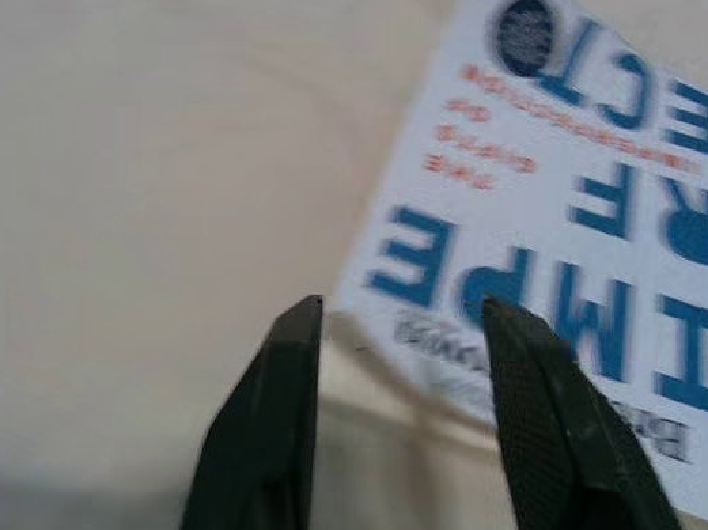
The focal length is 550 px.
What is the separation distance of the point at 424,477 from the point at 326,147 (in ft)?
0.48

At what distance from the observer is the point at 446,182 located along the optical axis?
0.21 meters

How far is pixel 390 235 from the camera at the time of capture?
0.20 meters

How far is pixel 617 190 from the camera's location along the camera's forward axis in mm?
218

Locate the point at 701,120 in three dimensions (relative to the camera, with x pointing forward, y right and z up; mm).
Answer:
(244, 154, 64)

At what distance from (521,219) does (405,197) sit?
0.04 meters

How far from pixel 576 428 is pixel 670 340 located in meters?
0.14

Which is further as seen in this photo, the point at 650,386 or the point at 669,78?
the point at 669,78

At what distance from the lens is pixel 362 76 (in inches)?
10.81

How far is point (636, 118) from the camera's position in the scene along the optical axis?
0.24m

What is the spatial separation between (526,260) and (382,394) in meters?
0.07

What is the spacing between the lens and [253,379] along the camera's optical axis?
8.2 cm

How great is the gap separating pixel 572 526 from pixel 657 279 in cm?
15.4

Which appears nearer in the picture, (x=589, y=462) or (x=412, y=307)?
(x=589, y=462)

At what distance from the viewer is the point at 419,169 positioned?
0.22 m

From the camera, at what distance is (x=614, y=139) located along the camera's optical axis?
23.3cm

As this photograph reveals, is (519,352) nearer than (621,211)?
Yes

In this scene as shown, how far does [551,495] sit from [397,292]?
0.391 feet

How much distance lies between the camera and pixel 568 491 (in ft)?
0.23

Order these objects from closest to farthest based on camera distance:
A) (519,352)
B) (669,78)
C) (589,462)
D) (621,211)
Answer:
(589,462) → (519,352) → (621,211) → (669,78)

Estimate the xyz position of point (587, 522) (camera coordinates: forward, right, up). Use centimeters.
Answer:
(7.1, 2.9, -3.2)

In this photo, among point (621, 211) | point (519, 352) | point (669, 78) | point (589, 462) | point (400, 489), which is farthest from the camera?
point (669, 78)

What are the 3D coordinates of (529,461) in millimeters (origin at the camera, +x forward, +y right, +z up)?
(83, 26, -29)
